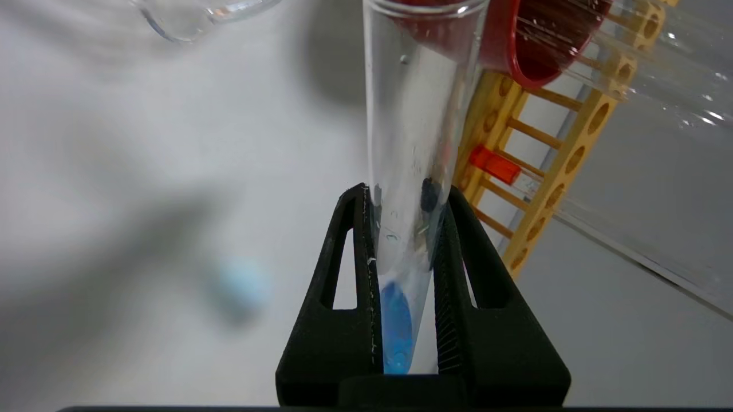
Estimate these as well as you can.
The spot at (220, 252) is less than 50cm from camera, true?
=> yes
Distance from camera to the spot at (50, 67) minus distance to the spot at (555, 381): what is it?
=> by 5.0cm
Could you estimate how far the dark red cup at pixel (550, 41) is from the camera?
=> The dark red cup at pixel (550, 41) sits about 15.6cm away.
depth from camera for the spot at (8, 146)
=> Maybe 12.6cm.
Need the farther of the spot at (524, 353) and the spot at (616, 341) from the camera.
=> The spot at (616, 341) lies farther out.
